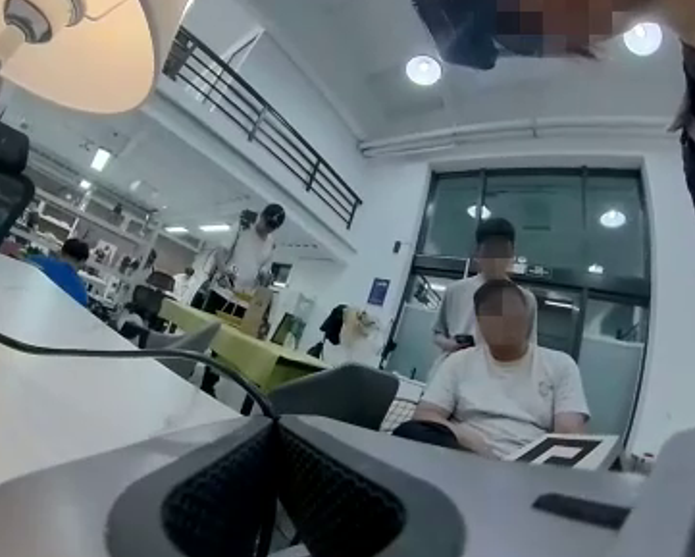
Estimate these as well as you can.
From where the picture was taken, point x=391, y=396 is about eighty-six centimetres away.
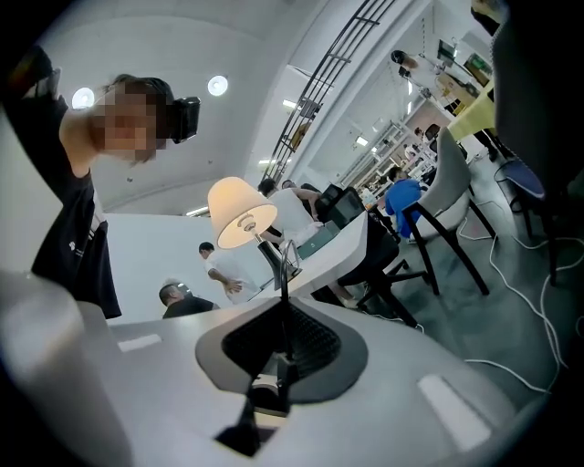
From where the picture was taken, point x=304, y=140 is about two hundred eighty-four centimetres away.
